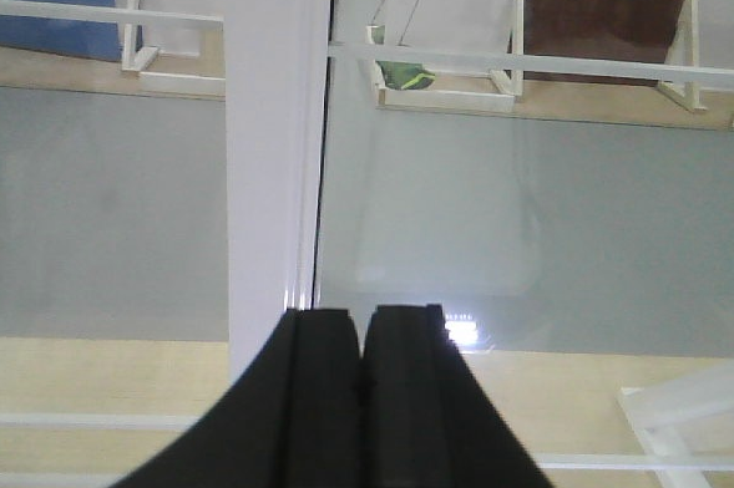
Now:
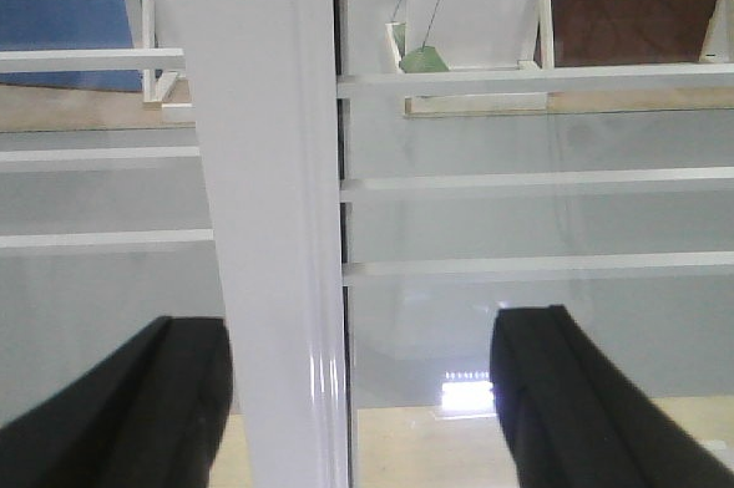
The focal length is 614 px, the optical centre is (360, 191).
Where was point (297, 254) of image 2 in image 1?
[296, 19]
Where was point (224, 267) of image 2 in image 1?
[232, 26]
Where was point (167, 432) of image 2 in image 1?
on the gripper
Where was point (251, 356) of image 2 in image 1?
[245, 124]
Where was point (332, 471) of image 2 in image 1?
[303, 259]
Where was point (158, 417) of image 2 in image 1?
on the gripper
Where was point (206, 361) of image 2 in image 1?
on the gripper
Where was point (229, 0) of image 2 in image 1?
out of view
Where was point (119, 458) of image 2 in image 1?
on the gripper
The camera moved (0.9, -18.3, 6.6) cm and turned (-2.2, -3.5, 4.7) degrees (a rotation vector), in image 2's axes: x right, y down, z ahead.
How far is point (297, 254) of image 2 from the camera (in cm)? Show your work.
Match in image 1: (296, 19)
Lens distortion: small
Without the rotation = (296, 19) rotated by (2.2, 3.5, -4.7) degrees = (318, -1)
Shift in y = -1 - 254 = -255 px
Pixels from centre = -1 - 191 = -192 px
Depth = (focal length * move down - pixels from centre * move ahead) / shift = (614 * (-18.3) - (-192) * 6.6) / (-255) = (-11236.2 - (-1267.2)) / (-255) = -9969 / (-255) = 39.1 cm
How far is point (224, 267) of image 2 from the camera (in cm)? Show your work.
Match in image 1: (232, 26)
Lens distortion: small
Without the rotation = (232, 26) rotated by (2.2, 3.5, -4.7) degrees = (256, 12)
Shift in y = 12 - 267 = -255 px
Pixels from centre = 12 - 191 = -179 px
Depth = (focal length * move down - pixels from centre * move ahead) / shift = (614 * (-18.3) - (-179) * 6.6) / (-255) = (-11236.2 - (-1181.4)) / (-255) = -10054.8 / (-255) = 39.4 cm
